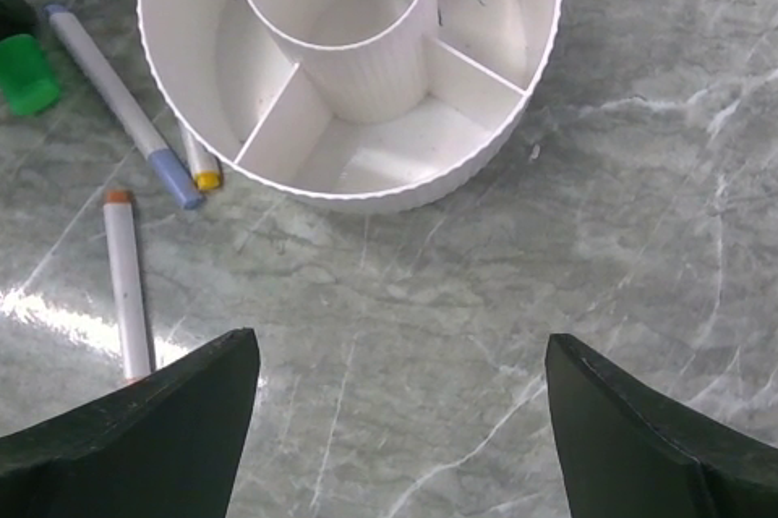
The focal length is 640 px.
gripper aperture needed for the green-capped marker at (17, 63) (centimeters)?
Around 2.5 centimeters

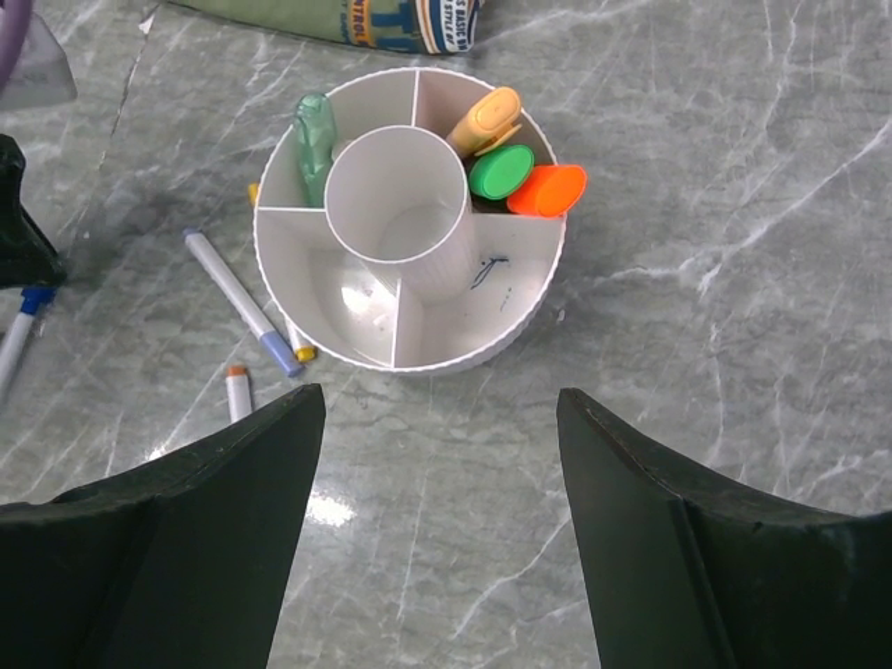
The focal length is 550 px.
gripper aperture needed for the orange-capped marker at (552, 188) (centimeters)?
Around 2.8 centimeters

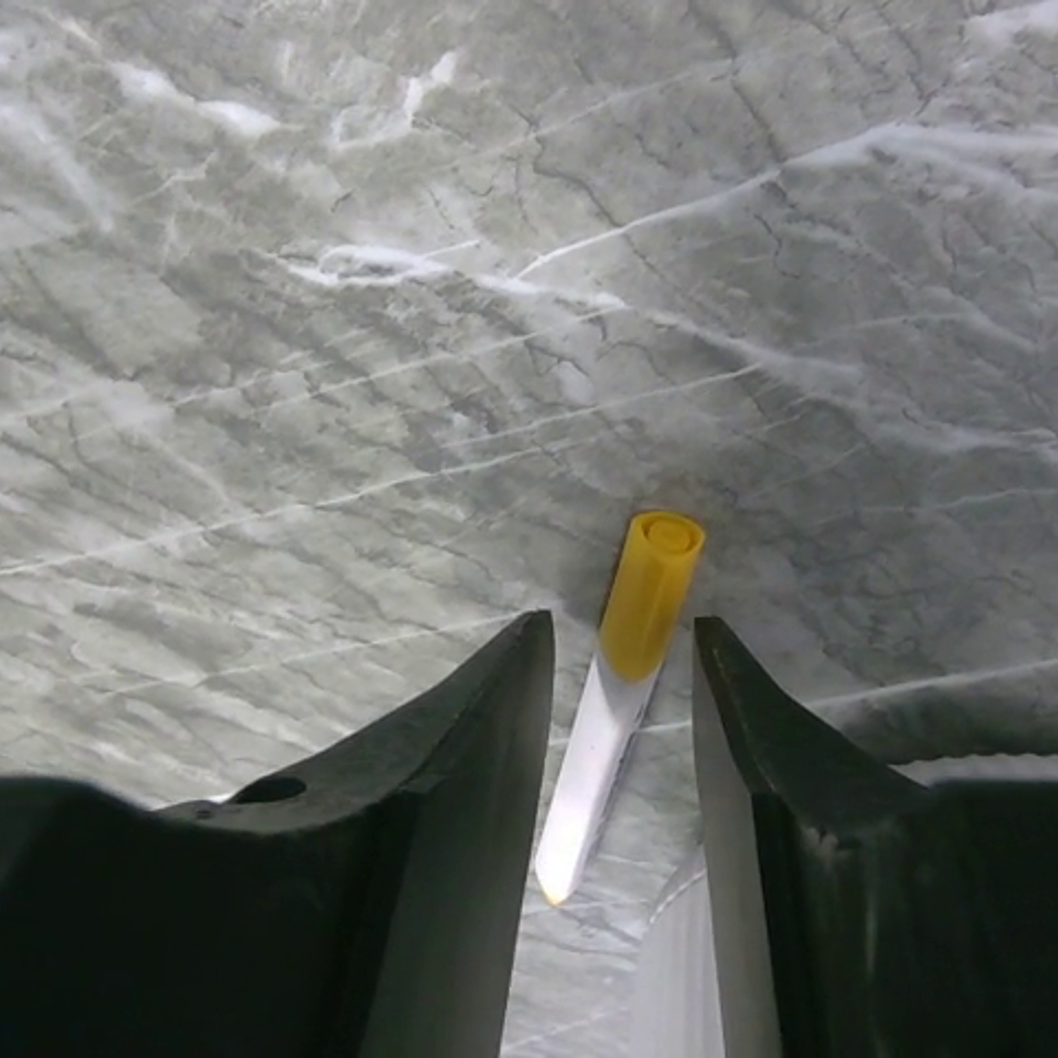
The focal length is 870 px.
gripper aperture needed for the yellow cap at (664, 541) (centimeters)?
Around 1.2 centimeters

